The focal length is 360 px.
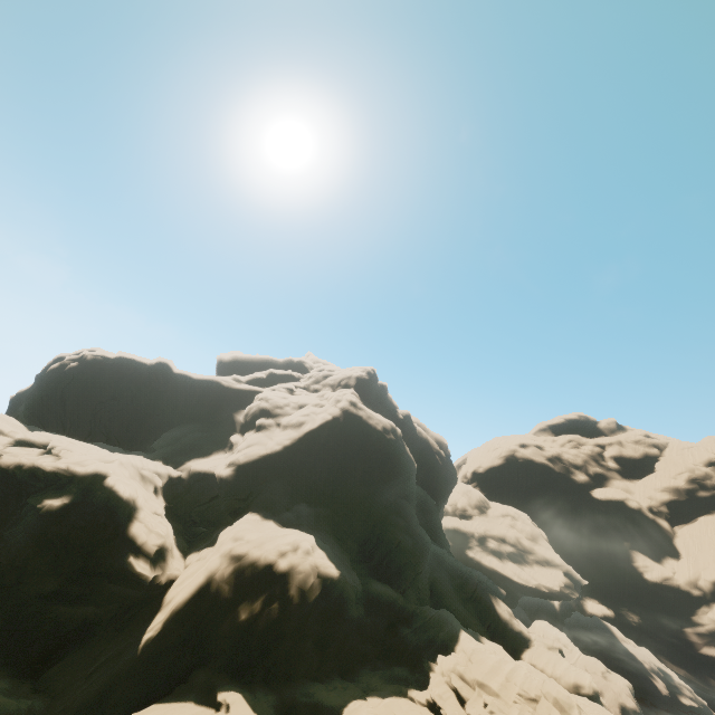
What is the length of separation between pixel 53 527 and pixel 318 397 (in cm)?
3126

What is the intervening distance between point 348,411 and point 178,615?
1023 inches

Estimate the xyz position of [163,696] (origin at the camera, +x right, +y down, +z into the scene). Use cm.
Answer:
(-1006, 1761, 1856)

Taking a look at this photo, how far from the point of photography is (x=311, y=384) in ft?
184

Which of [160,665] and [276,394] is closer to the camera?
[160,665]

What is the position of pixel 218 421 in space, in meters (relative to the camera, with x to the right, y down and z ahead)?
(-17.51, 8.09, 45.00)

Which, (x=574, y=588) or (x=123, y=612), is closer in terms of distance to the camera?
(x=123, y=612)

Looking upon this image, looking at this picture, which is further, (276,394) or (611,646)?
(611,646)

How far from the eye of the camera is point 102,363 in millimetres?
45344

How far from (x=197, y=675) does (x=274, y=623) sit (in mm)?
4361

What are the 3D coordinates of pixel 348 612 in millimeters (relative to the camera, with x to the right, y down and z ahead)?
(-676, 18164, 25438)

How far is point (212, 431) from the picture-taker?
4209 cm

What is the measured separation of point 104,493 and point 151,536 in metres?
4.02

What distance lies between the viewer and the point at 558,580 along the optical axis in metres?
69.2

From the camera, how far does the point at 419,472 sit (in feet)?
199

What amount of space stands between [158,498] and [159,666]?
12.1m

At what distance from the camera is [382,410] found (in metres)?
56.1

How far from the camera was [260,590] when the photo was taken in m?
22.6

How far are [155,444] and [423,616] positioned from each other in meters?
31.4

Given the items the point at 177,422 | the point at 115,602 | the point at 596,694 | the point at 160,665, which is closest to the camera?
the point at 160,665

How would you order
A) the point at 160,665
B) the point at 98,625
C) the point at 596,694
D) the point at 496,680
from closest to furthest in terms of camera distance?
the point at 160,665, the point at 496,680, the point at 98,625, the point at 596,694

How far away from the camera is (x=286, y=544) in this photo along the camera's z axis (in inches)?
1002

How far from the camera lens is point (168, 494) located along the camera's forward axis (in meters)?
31.3
